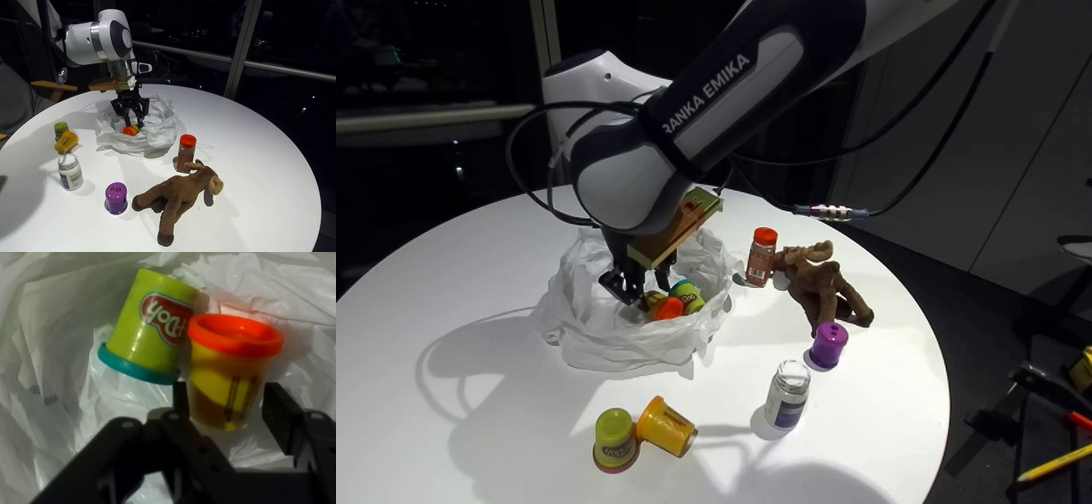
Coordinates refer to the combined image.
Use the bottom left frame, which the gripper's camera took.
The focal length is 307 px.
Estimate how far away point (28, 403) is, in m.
0.210
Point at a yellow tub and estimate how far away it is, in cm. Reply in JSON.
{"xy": [224, 378], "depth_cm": 15.4}
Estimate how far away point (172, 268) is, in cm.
17.6
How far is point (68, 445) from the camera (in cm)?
22.5
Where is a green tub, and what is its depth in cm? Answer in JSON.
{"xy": [144, 328], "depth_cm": 16.1}
